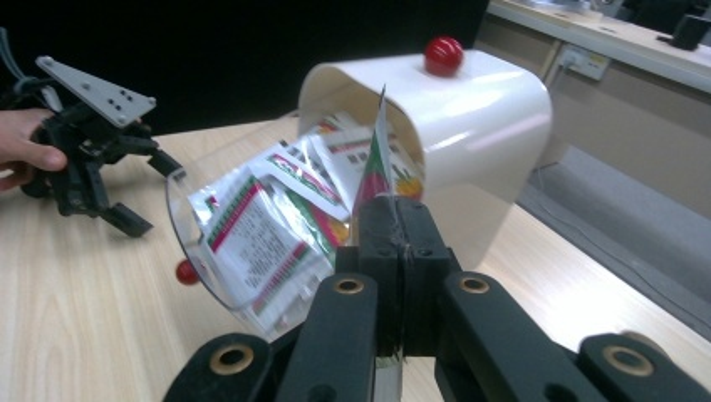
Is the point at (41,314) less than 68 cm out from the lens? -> Yes.
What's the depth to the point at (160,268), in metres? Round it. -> Approximately 0.34 m.
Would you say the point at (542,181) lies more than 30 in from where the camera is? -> Yes.
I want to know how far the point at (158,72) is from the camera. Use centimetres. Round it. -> Approximately 62 cm.
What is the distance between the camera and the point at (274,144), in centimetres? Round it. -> Approximately 28 cm.
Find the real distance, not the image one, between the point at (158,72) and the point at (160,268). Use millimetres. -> Approximately 426 mm.
